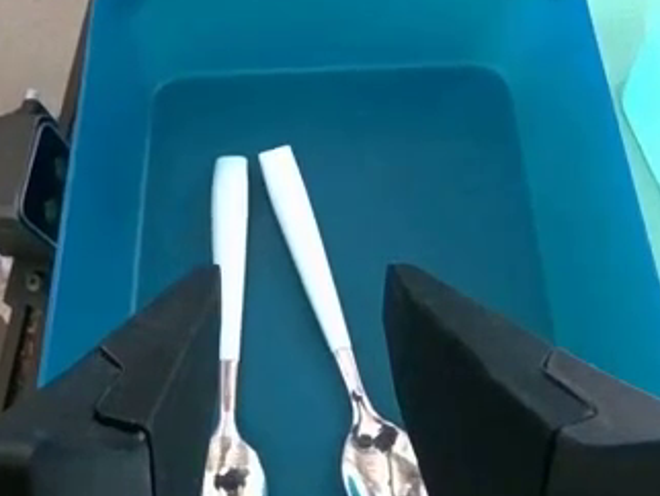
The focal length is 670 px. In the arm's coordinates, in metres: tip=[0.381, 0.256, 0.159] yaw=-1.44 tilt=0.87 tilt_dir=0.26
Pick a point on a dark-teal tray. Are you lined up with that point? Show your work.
Dark-teal tray: at (115, 130)
Where the gripper would land if lowered straight down: (349, 438)
Error right in the image ≈ -0.085 m
Error up in the image ≈ 0.114 m
Image right, in the arm's axes = (cos(yaw), sin(yaw)) = (cos(-1.44), sin(-1.44)) = (0.130, -0.991)
Image up, in the arm's axes = (-sin(yaw), cos(yaw)) = (0.991, 0.130)
Move = error right × image right + error up × image up = -0.085 × (0.130, -0.991) + 0.114 × (0.991, 0.130) = (0.102, 0.099) m
Target = tip + move = (0.381, 0.256) + (0.102, 0.099) = (0.483, 0.355) m
Length of the move = √(0.102² + 0.099²) = 0.142 m
Lined up (within 0.02 m)? 0.142 ≥ 0.02, so no
